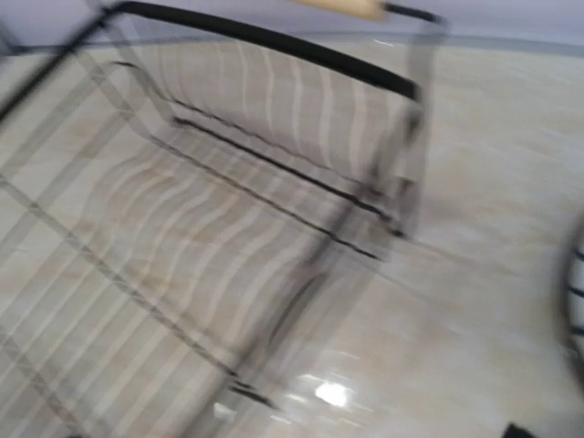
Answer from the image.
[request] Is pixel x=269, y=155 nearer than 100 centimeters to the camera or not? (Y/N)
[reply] Y
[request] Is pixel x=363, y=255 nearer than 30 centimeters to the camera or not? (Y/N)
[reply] N
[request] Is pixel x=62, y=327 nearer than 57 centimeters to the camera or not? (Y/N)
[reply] Y
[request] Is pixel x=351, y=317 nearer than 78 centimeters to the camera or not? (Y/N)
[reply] Y
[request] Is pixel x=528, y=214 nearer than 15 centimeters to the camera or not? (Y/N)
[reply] N
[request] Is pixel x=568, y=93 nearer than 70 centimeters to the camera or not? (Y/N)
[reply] Y
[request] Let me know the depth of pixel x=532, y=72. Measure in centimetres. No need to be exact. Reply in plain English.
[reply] It's 43 centimeters away.
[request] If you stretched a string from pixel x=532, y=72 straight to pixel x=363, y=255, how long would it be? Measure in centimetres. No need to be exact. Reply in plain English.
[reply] I'd say 27 centimeters.
